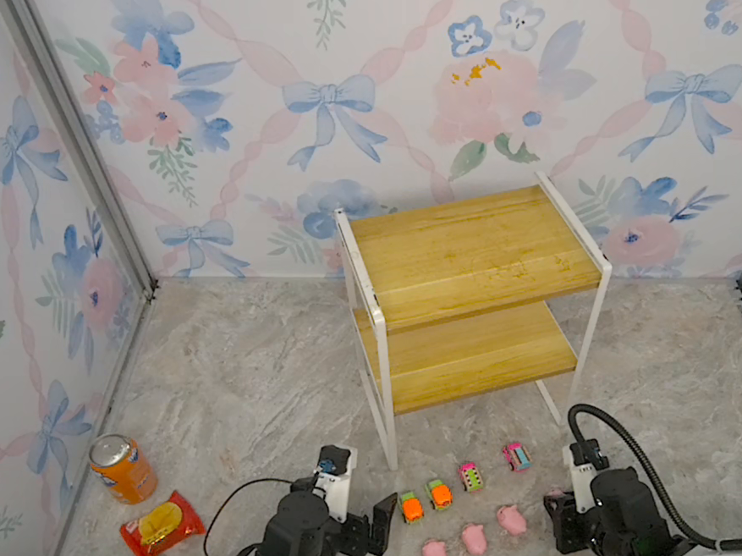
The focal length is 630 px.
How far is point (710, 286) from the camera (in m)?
1.221
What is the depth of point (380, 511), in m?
0.795
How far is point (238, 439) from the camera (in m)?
1.011
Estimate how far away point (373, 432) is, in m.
0.985
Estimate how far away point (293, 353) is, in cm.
112.2
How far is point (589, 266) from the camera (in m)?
0.787
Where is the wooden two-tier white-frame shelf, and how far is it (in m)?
(450, 301), 0.748 m
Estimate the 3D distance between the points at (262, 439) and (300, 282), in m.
0.350
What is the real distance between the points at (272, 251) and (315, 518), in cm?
66.3
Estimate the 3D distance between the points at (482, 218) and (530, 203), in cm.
7.8
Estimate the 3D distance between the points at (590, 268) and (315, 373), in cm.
51.7
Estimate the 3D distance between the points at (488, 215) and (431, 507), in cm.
42.7
